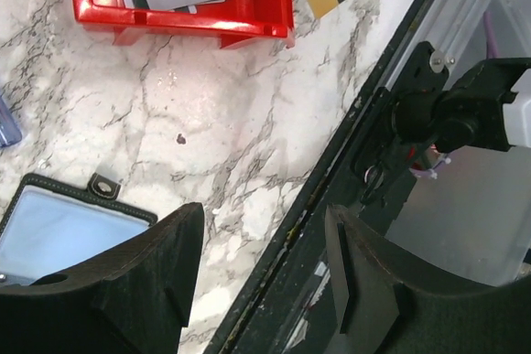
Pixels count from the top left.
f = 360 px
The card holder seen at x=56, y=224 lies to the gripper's left.
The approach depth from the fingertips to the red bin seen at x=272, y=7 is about 22.7 cm.
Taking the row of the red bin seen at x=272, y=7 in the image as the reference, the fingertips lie below it.
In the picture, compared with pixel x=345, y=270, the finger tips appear higher.
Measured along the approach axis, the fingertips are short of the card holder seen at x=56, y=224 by 5.8 cm.
